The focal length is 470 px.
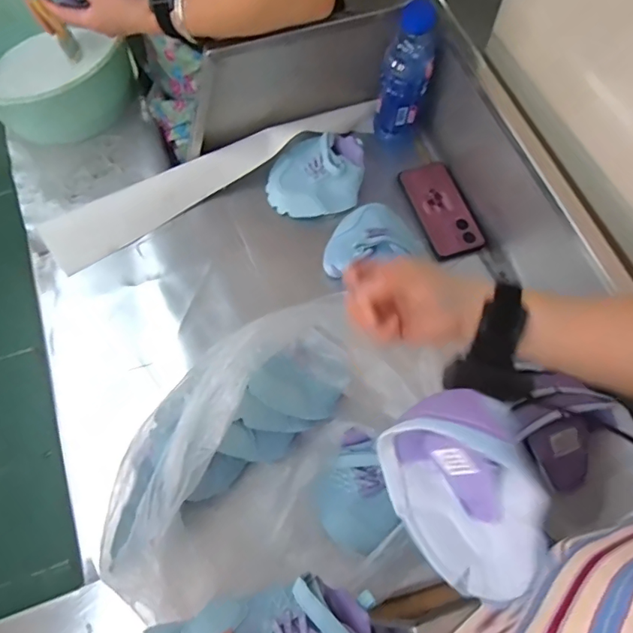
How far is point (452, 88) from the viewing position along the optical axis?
67.5 centimetres

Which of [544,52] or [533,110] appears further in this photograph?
[533,110]

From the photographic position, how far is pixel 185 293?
690 mm

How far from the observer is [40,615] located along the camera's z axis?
527 millimetres

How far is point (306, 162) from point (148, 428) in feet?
1.492

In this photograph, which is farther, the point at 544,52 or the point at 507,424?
the point at 544,52

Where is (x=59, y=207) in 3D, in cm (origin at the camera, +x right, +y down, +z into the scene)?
(-41.7, -17.6, 76.1)

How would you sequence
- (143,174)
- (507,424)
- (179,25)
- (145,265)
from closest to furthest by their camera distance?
(507,424), (179,25), (145,265), (143,174)

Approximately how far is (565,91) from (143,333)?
24.32 inches

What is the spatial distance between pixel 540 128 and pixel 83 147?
71.7 centimetres

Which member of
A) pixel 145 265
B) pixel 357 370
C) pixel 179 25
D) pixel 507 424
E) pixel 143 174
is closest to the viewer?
pixel 507 424

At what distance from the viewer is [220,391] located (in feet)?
1.472

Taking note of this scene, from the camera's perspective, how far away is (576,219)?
50.2cm

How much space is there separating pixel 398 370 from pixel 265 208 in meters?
0.368

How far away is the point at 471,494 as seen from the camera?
36.9cm

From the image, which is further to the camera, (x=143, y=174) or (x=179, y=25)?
(x=143, y=174)

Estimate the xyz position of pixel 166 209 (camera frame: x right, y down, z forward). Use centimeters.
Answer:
(-23.2, -16.4, 72.8)

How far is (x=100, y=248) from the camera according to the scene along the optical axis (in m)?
0.718

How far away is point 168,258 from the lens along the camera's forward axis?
713mm

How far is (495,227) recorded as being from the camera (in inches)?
27.41

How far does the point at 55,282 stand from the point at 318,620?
0.583 m

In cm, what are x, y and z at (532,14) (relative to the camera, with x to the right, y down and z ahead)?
(24.3, -34.0, 54.7)

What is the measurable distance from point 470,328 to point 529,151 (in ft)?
0.831
